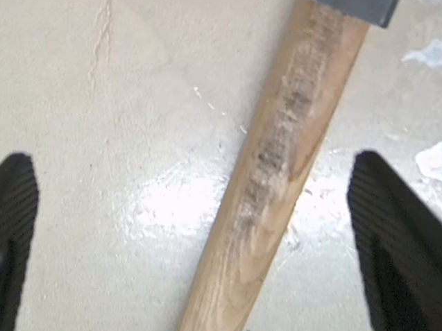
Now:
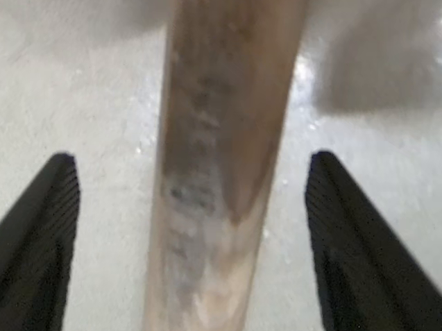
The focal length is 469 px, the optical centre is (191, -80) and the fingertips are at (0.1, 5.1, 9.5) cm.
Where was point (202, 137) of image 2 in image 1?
[285, 125]
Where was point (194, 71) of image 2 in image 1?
[291, 87]
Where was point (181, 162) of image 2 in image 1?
[269, 138]
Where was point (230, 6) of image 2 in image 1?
[317, 58]
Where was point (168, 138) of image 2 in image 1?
[264, 123]
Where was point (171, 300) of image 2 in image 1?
[236, 229]
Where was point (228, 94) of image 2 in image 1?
[306, 103]
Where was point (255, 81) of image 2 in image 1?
[321, 100]
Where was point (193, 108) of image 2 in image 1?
[284, 107]
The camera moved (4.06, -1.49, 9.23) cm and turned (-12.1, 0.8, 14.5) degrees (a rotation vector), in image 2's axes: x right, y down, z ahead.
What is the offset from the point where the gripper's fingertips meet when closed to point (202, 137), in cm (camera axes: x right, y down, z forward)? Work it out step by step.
Same point in image 1: (285, 125)
Lens distortion: small
Corrected for the turn = (285, 125) rotated by (12.1, -0.8, -14.5) degrees = (306, -11)
Parallax in y = -11 − 137 = -148 px
Pixels from centre = -11 − (-80) = 69 px
Depth = (focal length × move down − pixels from centre × move ahead) ÷ parallax = (469 × (-1.49) − 69 × 9.23) ÷ (-148) = (-698.81 − 636.87) ÷ (-148) = -1335.68 ÷ (-148) = 9.0 cm
Right of the camera ≈ 0.2 cm
Down from the camera ≈ 3.9 cm
From the fingertips = (right, down, depth) − fingertips = (0.2, 3.9, 9.0) − (0.1, 5.1, 9.5) = (0.1, -1.2, -0.5) cm
Would closing now pinch that exact spot? maybe
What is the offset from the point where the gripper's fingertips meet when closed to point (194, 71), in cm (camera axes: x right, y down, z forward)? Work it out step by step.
Same point in image 1: (291, 87)
Lens distortion: small
Corrected for the turn = (291, 87) rotated by (12.1, -0.8, -14.5) degrees = (305, -45)
Parallax in y = -45 − 71 = -116 px
Pixels from centre = -45 − (-80) = 35 px
Depth = (focal length × move down − pixels from centre × move ahead) ÷ parallax = (469 × (-1.49) − 35 × 9.23) ÷ (-116) = (-698.81 − 323.05) ÷ (-116) = -1021.86 ÷ (-116) = 8.8 cm
Right of the camera ≈ 0.1 cm
Down from the camera ≈ 2.6 cm
From the fingertips = (right, down, depth) − fingertips = (0.1, 2.6, 8.8) − (0.1, 5.1, 9.5) = (0.0, -2.5, -0.7) cm
Would closing now pinch that exact spot? no
